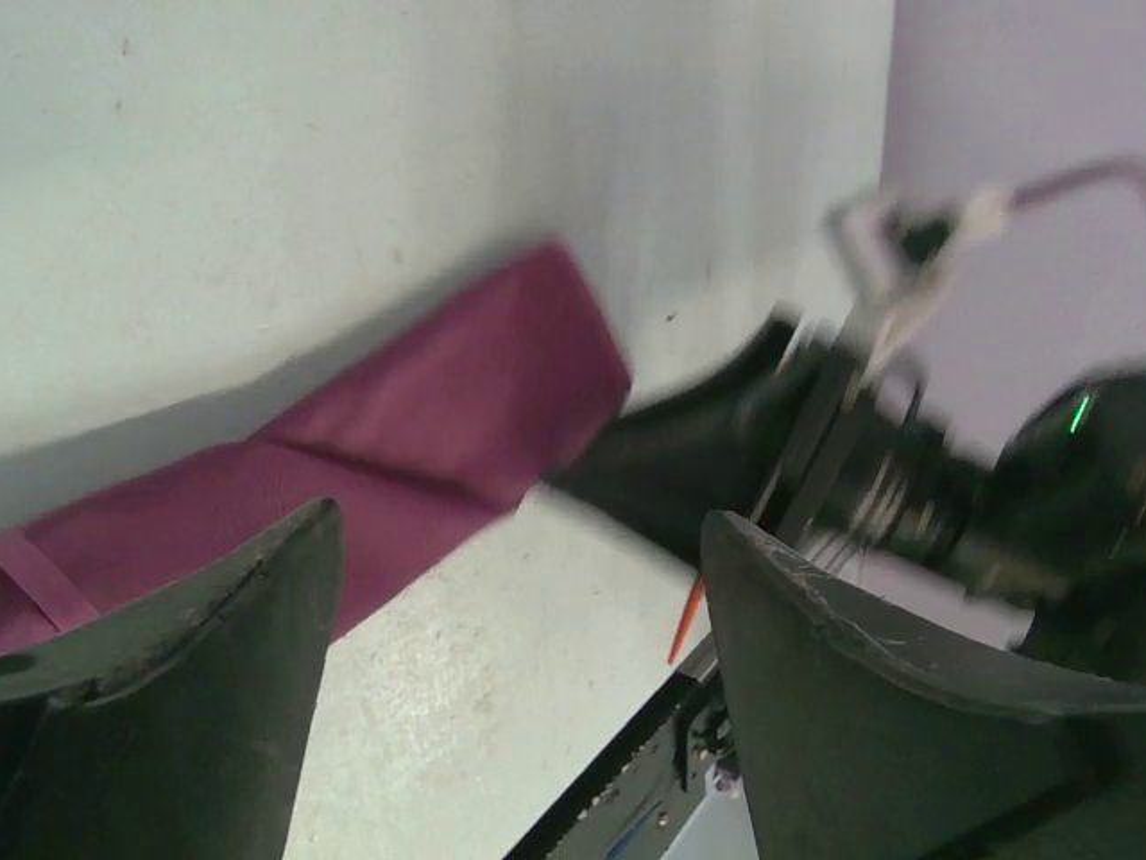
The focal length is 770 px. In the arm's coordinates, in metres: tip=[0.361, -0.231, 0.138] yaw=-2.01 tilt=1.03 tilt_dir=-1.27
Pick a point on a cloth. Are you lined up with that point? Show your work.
Cloth: pixel (423, 439)
Where the gripper would land, going straight down: (193, 424)
Offset right in the image ≈ 0.084 m
Offset up in the image ≈ -0.022 m
Image right, in the arm's axes = (cos(yaw), sin(yaw)) = (cos(-2.01), sin(-2.01)) = (-0.425, -0.905)
Image up, in the arm's axes = (-sin(yaw), cos(yaw)) = (0.905, -0.425)
Move = offset right · image right + offset up · image up = 0.084 · (-0.425, -0.905) + (-0.022) · (0.905, -0.425) = (-0.056, -0.067) m
New position = tip + move = (0.361, -0.231) + (-0.056, -0.067) = (0.305, -0.298) m
Length of the move = √((-0.056)² + (-0.067)²) = 0.087 m
Lined up (within 0.02 m)? 0.087 ≥ 0.02, so no
